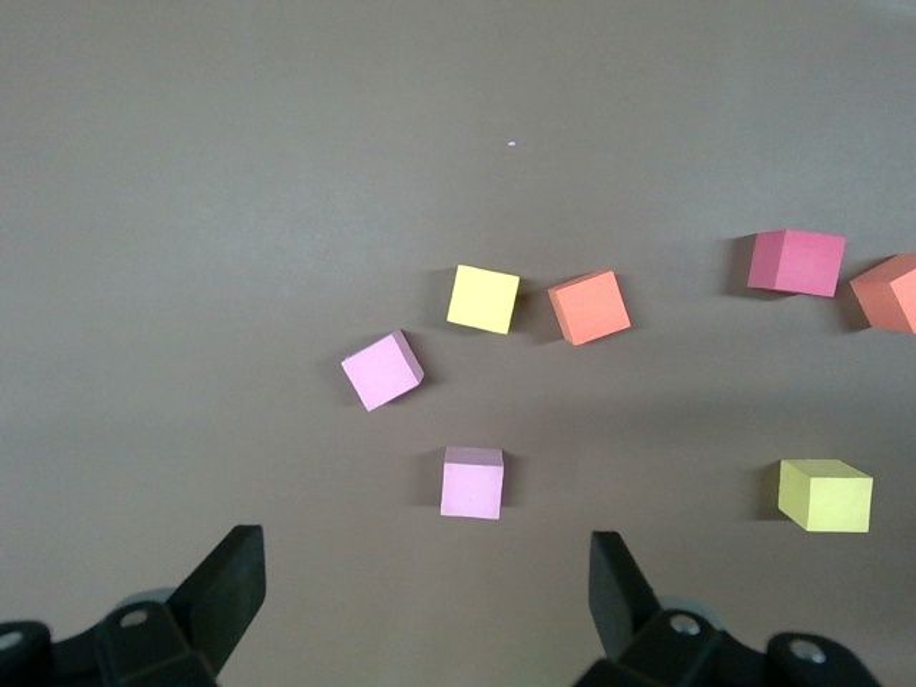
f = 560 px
Width of the pink block located at 473,473 please.
1: 173mm
2: 102mm
3: 61mm
4: 36mm
3
Teleop here, how wide is the yellow block located at 481,304 so I can set the jaws?
1: 30mm
2: 61mm
2
What depth does the camera see the yellow block located at 481,304 at?
1: 564mm
2: 283mm
3: 1126mm
4: 142mm
1
In the actual world, the yellow block located at 481,304 is how far from the pink block located at 473,473?
1: 178mm
2: 845mm
3: 503mm
4: 299mm
1
